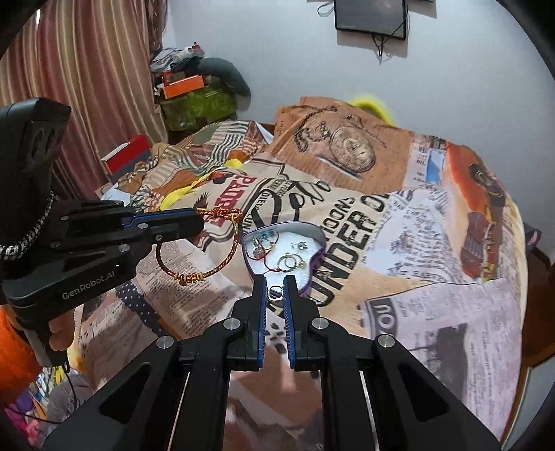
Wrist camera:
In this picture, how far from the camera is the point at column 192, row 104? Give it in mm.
Approx. 1229 mm

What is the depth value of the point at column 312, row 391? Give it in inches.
Approx. 5.3 in

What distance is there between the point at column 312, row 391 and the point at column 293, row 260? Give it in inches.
Approx. 5.7 in

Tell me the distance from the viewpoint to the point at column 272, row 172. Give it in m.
Approx. 0.501 m

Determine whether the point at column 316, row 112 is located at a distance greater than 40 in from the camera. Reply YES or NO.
NO

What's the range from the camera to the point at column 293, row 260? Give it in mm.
Approx. 244 mm

